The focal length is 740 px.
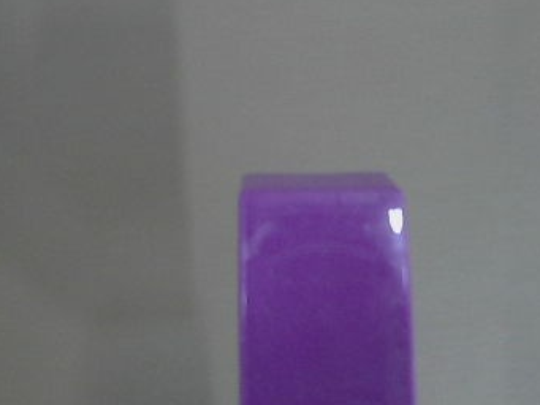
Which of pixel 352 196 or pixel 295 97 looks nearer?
pixel 352 196

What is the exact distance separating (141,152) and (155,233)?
2.5 centimetres

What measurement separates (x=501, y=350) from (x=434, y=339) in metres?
0.02

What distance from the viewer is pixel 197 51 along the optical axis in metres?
0.21

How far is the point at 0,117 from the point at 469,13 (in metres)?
0.14

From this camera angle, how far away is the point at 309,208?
13.5cm

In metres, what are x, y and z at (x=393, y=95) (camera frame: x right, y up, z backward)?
(0.037, 0.032, -0.216)

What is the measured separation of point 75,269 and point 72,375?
0.03 metres

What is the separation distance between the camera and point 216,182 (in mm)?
220

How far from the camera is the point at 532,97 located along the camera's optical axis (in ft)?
0.71

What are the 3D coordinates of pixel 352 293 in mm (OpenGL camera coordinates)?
(15, -16, -133)

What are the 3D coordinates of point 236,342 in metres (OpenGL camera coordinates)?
(-0.010, -0.043, -0.228)

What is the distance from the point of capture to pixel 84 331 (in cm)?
22.7

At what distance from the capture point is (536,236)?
22.6 cm

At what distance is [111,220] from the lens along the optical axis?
8.72 inches

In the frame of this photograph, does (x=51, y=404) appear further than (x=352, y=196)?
Yes

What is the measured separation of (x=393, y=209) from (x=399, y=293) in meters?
0.01

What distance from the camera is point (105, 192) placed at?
0.722ft

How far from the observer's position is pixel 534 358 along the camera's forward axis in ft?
0.77

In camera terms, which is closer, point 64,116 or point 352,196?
point 352,196

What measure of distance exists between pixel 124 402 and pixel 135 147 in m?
0.08
